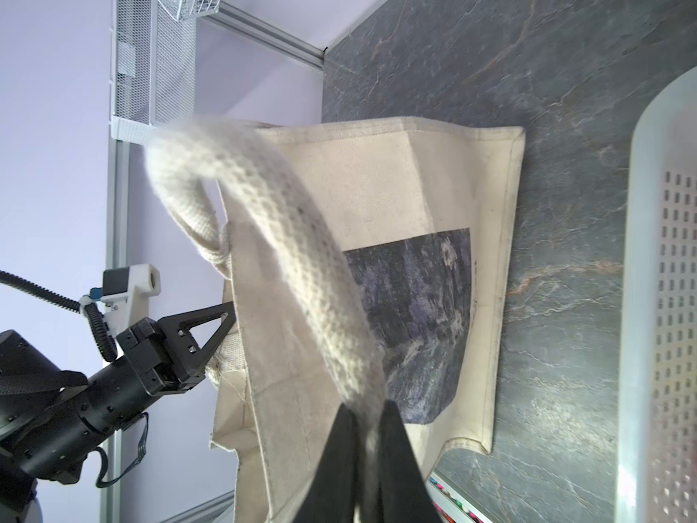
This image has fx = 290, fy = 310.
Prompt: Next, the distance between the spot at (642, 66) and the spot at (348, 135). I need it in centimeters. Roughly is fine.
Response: 27

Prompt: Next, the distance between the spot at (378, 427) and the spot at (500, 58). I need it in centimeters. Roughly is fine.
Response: 42

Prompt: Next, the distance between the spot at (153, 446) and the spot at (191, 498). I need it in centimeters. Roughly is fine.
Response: 16

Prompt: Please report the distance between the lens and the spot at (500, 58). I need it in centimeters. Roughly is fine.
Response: 34

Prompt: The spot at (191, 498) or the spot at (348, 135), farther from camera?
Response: spot at (191, 498)

